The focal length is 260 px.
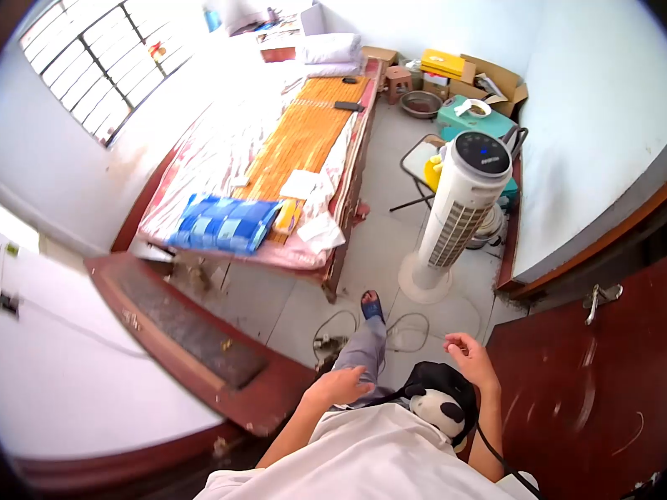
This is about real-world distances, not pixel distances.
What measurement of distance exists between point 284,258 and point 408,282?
74.7 cm

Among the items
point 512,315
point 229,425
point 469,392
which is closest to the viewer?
point 469,392

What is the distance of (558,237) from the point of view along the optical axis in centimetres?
78.6

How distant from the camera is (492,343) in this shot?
1170 millimetres

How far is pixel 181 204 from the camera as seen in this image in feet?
4.63

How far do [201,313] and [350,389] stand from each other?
2.841 feet

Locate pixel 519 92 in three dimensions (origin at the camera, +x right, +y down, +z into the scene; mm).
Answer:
(1668, -1445, 1528)

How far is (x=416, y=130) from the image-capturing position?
193.0 centimetres

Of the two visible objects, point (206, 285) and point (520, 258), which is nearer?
point (520, 258)

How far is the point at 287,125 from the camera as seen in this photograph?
4.993 ft

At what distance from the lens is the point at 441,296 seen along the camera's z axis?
54.62 inches

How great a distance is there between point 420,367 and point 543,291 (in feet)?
3.82

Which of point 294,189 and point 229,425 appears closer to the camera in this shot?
point 229,425

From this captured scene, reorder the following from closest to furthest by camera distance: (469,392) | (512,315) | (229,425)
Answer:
(469,392) < (229,425) < (512,315)

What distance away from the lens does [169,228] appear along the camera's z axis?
1295mm

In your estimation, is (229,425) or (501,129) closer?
(229,425)

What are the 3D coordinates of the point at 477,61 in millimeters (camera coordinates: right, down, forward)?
(1310, -1755, 1608)

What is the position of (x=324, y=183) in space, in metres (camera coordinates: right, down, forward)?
(-0.045, -0.338, 1.287)

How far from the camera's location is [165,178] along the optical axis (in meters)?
1.60

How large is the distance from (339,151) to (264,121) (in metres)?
0.64

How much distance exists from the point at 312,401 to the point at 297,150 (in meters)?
1.36

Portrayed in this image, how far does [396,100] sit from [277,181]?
1419mm

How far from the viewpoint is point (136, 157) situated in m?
1.79
